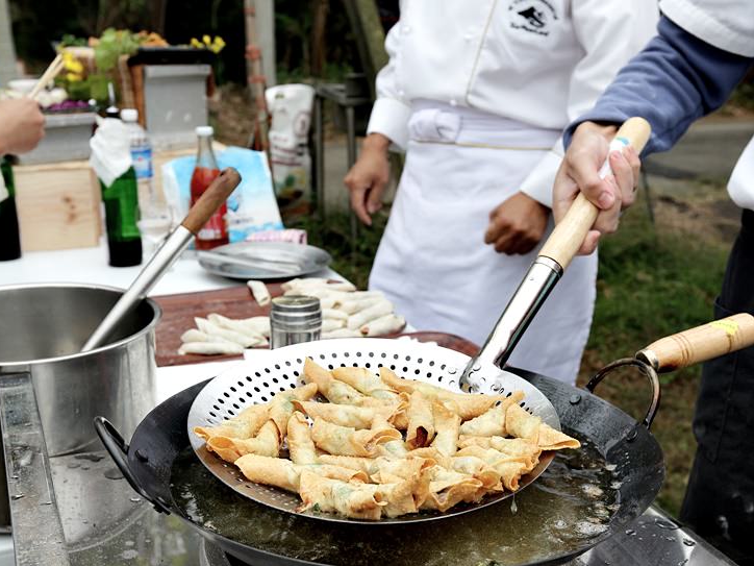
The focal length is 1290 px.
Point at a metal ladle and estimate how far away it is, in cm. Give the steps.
Position in the image: (167, 254)
Edges: (85, 350), (235, 171)
Apparent size = √((235 − 85)² + (350 − 171)²) = 234 px
Physical size ≈ 24.7 cm
Depth = focal length × physical size ÷ apparent size = 1290 × 24.7 ÷ 234 = 136.2 cm
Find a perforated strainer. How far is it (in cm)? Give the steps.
Position in the image: (330, 357)
Edges: (190, 413), (543, 394)
Apparent size = √((543 − 190)² + (413 − 394)²) = 354 px
Physical size ≈ 35.9 cm
Depth = focal length × physical size ÷ apparent size = 1290 × 35.9 ÷ 354 = 130.8 cm
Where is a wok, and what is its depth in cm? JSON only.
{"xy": [412, 549], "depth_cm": 109.5}
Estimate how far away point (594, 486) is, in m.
1.18
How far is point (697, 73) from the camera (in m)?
1.64
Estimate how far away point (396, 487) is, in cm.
106.6
